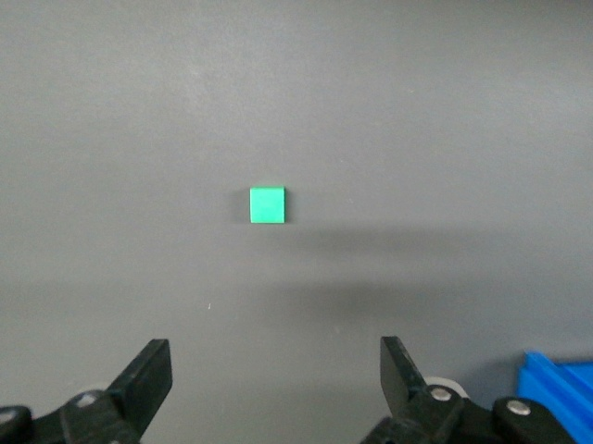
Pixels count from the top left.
Question: Please compute the straight-line distance between point (188, 256) and point (348, 44). In centimeters, please.
Answer: That's roughly 29.3 cm.

Question: How far does the camera sit from point (426, 346) (centimeters)?
Answer: Somewhere near 44.8 cm.

Question: How far from point (426, 346) is point (367, 175) (centimeters)?
Answer: Close to 22.8 cm.

Question: How far does point (79, 376) lie from the point of view of this shot (centimeters)?
Answer: Estimated at 44.0 cm.

Question: Depth to point (39, 141), please. In centimeters, please.
Answer: I'd say 38.5 cm.

Question: Who is nearer to the camera, point (574, 308) or point (348, 44)?
Answer: It's point (348, 44).

